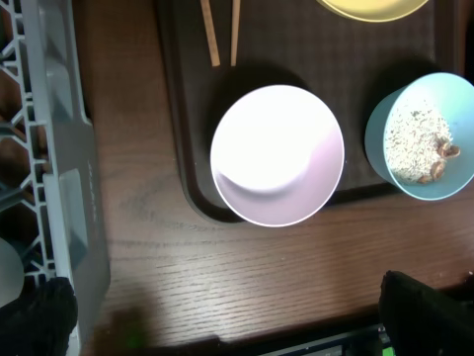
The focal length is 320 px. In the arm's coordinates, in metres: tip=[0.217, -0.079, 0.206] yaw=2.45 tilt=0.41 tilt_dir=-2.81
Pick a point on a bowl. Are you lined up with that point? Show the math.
Bowl: pixel (276, 158)
Where the gripper would land: (171, 188)
Offset right in the picture ~ 0.101 m
Offset up in the picture ~ 0.029 m
Picture right, in the arm's axes = (cos(yaw), sin(yaw)) = (cos(2.45), sin(2.45)) = (-0.770, 0.638)
Picture up, in the arm's axes = (-sin(yaw), cos(yaw)) = (-0.638, -0.770)
Move = offset right * picture right + offset up * picture up = 0.101 * (-0.770, 0.638) + 0.029 * (-0.638, -0.770) = (-0.096, 0.042) m
New position = tip + move = (0.217, -0.079) + (-0.096, 0.042) = (0.121, -0.037) m
Distance to move = sqrt((-0.096)**2 + 0.042**2) = 0.105 m
Lined up (within 0.02 m)? 0.105 >= 0.02, so no
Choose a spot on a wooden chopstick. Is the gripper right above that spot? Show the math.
Wooden chopstick: pixel (216, 60)
Where the gripper would land: (171, 188)
Offset right in the picture ~ 0.042 m
Offset up in the picture ~ 0.119 m
Picture right, in the arm's axes = (cos(yaw), sin(yaw)) = (cos(2.45), sin(2.45)) = (-0.770, 0.638)
Picture up, in the arm's axes = (-sin(yaw), cos(yaw)) = (-0.638, -0.770)
Move = offset right * picture right + offset up * picture up = 0.042 * (-0.770, 0.638) + 0.119 * (-0.638, -0.770) = (-0.108, -0.065) m
New position = tip + move = (0.217, -0.079) + (-0.108, -0.065) = (0.109, -0.144) m
Distance to move = sqrt((-0.108)**2 + (-0.065)**2) = 0.126 m
Lined up (within 0.02 m)? 0.126 >= 0.02, so no
